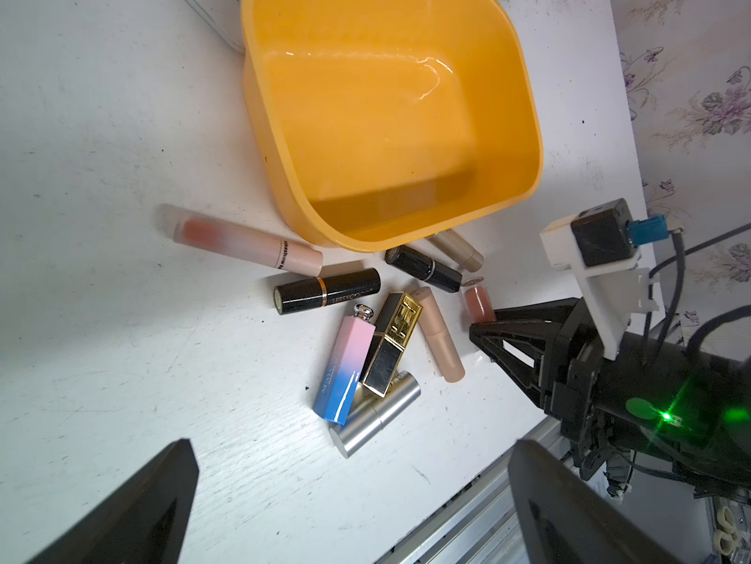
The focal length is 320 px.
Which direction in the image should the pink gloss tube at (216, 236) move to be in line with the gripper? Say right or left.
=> right
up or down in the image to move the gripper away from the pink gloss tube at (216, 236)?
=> down
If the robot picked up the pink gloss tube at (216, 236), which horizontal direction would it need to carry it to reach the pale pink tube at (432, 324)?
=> right
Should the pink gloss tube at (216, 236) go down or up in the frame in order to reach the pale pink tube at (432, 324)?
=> down
